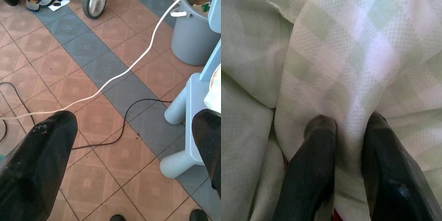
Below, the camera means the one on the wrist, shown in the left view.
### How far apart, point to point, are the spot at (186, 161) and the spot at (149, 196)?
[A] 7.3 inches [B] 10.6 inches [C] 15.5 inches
[B]

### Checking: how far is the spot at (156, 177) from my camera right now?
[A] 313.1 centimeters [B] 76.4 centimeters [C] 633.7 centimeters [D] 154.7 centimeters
[B]

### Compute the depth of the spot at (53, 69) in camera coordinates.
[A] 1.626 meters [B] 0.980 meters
[B]

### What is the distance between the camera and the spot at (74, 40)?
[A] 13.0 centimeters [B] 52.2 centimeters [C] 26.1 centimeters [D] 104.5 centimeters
[D]

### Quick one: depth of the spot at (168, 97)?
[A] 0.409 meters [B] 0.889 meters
[B]

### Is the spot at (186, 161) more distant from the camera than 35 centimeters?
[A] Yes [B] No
[A]

